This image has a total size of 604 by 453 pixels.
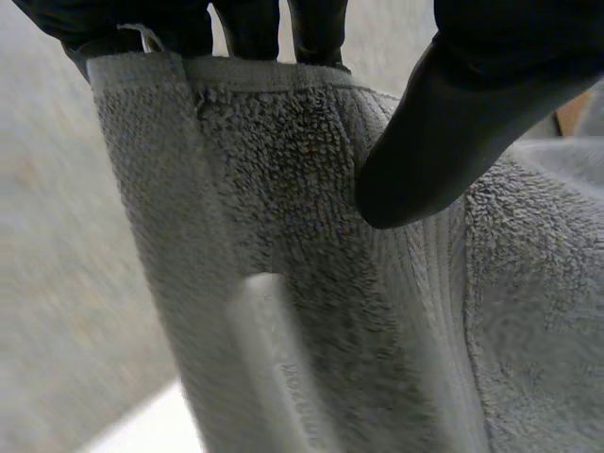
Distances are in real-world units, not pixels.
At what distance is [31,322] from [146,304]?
159 millimetres

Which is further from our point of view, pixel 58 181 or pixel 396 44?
pixel 396 44

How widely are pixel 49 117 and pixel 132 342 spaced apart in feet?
1.223

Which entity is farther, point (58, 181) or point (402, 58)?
point (402, 58)

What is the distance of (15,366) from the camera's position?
1.736 ft

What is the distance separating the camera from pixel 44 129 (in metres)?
0.549

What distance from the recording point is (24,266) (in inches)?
21.06

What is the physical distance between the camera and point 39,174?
1.790 feet

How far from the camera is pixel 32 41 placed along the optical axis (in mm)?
542

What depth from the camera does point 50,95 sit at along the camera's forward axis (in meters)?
0.554

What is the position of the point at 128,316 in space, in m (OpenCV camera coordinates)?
(-0.286, 0.143, 0.605)

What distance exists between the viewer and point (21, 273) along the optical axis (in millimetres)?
534

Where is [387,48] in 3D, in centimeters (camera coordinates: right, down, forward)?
(20.7, -44.5, 90.4)

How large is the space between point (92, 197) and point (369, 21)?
0.726 meters

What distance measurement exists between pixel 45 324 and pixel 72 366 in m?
0.077

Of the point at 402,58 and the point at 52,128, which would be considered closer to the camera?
the point at 52,128

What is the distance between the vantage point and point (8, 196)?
52.7 cm

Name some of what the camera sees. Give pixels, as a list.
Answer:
- towel (302, 284)
